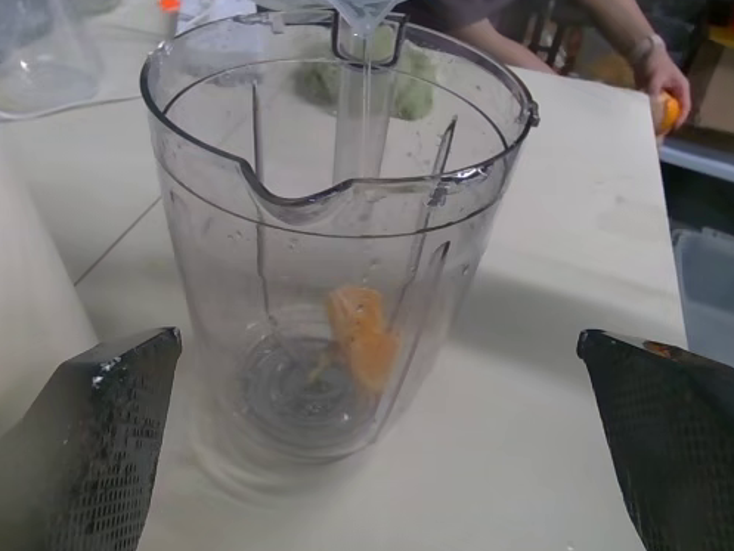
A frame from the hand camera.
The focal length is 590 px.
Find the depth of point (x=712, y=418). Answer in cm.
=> 7.0 cm
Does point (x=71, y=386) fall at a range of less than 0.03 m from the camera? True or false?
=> False
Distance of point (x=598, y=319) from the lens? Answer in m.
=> 0.383 m
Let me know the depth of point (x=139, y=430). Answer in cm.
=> 7.5 cm
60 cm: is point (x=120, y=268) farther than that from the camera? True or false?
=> False
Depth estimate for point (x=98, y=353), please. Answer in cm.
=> 7.5 cm
